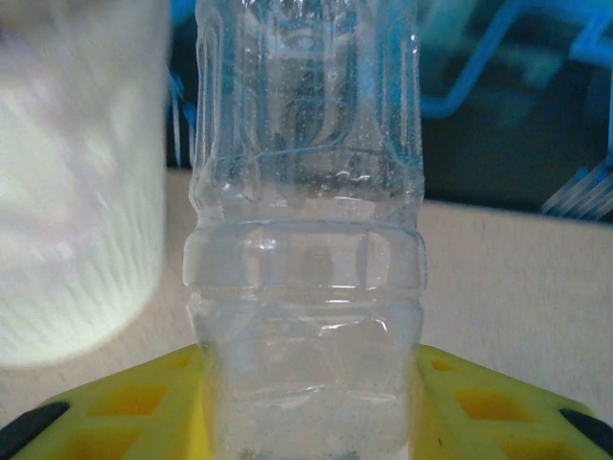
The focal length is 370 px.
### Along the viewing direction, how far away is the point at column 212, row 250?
7.6 centimeters

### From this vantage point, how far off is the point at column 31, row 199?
17.0 centimeters

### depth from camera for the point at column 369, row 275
7.7 centimeters

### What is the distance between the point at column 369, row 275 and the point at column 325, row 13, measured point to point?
5.8 centimeters

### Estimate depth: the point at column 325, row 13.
8.2 centimeters

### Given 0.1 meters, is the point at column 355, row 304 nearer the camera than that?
Yes

